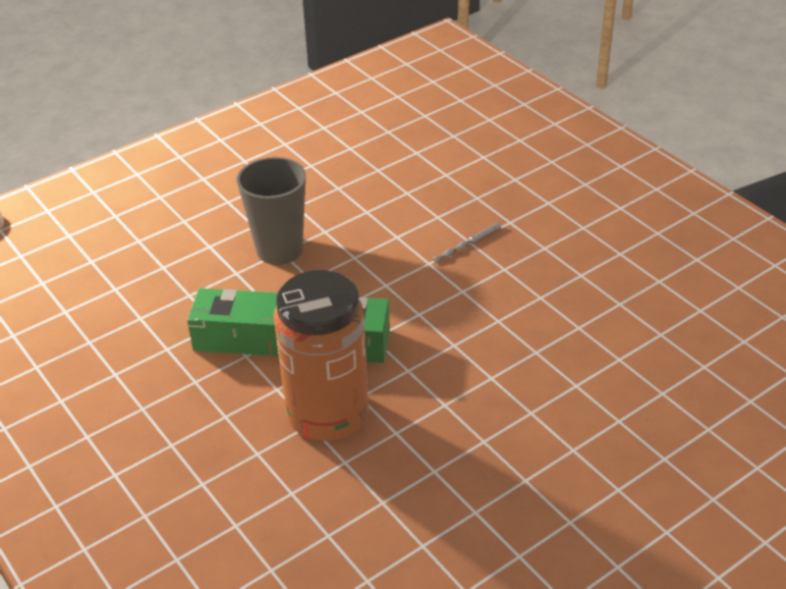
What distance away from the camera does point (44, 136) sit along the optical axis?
2981 millimetres

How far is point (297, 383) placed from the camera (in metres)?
1.011

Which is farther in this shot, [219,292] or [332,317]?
[219,292]

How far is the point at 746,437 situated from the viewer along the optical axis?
105.1cm

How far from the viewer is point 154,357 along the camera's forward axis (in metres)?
1.144

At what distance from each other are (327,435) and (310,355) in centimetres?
10.0

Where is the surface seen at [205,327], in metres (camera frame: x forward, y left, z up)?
(1.125, 0.179, -0.032)

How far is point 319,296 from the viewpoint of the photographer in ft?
3.230

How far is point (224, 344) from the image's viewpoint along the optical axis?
3.732ft

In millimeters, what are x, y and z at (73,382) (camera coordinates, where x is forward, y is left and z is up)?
(1122, 306, -84)

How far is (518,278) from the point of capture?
1219 mm

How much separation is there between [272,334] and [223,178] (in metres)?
0.308

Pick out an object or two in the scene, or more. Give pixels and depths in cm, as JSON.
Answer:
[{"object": "jar", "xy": [322, 354], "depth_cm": 98.0}]

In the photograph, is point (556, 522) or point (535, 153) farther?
point (535, 153)

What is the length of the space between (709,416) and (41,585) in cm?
59.9

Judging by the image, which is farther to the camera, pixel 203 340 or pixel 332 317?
pixel 203 340

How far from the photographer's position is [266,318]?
3.675 ft

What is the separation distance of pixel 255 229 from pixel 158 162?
0.240 meters
